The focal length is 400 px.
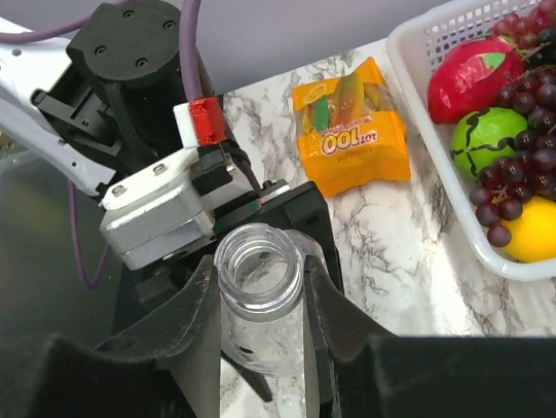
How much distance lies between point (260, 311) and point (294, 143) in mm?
499

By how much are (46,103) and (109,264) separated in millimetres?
402

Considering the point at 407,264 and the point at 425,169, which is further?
the point at 425,169

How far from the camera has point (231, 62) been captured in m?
0.722

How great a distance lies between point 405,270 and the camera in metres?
0.455

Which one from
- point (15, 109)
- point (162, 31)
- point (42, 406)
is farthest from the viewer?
point (15, 109)

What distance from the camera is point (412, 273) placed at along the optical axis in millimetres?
450

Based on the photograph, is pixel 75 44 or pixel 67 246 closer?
pixel 75 44

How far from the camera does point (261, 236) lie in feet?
0.469

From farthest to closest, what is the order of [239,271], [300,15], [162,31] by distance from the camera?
[300,15]
[162,31]
[239,271]

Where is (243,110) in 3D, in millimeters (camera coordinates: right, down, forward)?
(-60, -167, 692)

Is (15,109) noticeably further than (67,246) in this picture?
No

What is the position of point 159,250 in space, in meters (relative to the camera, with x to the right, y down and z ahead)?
(-0.049, 0.017, 0.169)

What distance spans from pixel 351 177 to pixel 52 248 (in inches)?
20.84

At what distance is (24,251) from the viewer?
72.3 centimetres

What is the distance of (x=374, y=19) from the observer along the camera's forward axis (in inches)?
26.07

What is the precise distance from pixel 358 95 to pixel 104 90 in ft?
1.155

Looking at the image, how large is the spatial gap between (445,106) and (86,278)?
565 mm

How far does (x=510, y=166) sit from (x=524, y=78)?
0.119 meters

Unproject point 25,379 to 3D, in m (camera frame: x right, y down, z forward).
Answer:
(-0.021, 0.014, 0.034)

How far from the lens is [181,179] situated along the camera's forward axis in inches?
6.30

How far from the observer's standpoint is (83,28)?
21.9 cm

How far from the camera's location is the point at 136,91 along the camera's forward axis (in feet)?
0.681
